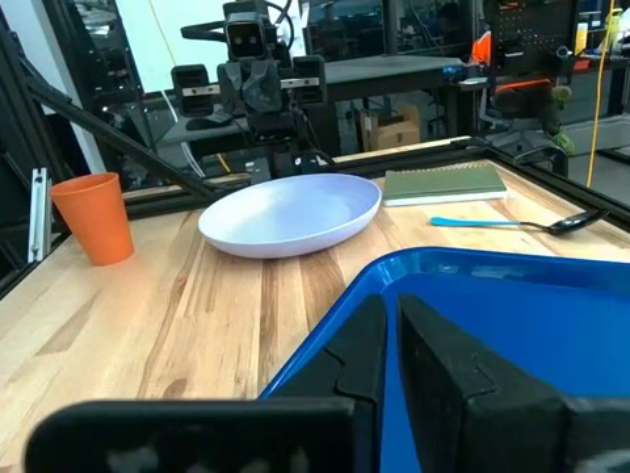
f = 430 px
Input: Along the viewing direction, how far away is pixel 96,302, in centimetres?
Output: roughly 49.6 cm
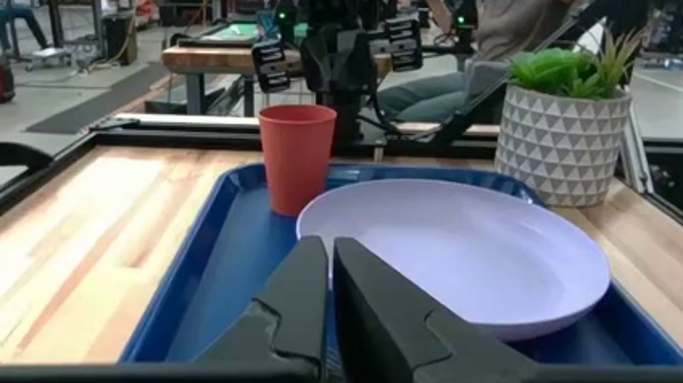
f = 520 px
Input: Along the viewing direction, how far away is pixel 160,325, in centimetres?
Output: roughly 35.0 cm
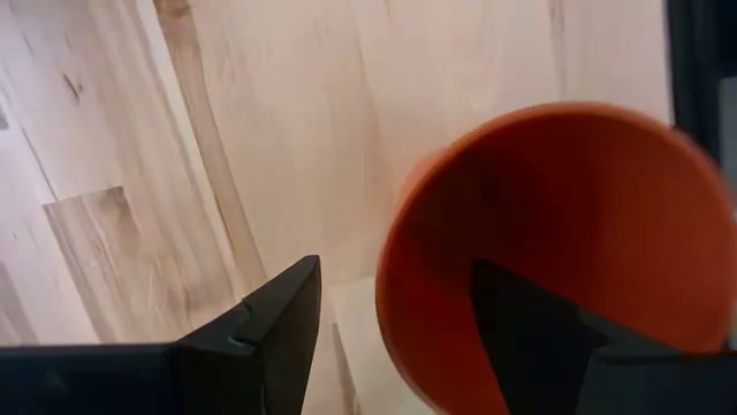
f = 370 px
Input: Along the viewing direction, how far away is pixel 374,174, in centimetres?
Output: roughly 18.8 cm
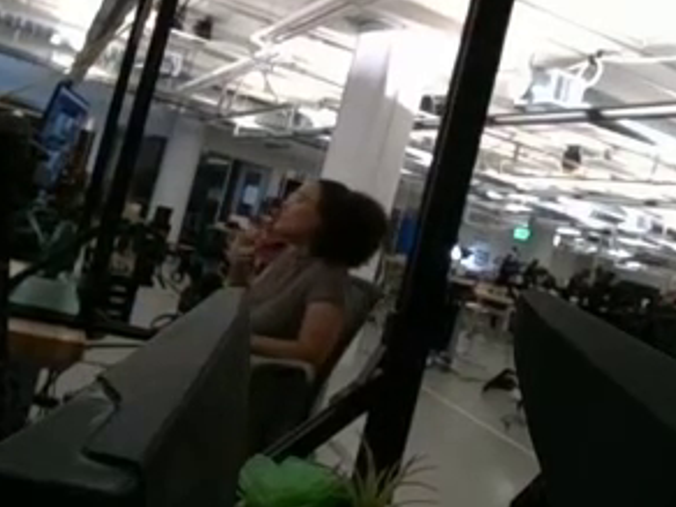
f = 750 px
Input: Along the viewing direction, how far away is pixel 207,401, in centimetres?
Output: roughly 8.0 cm
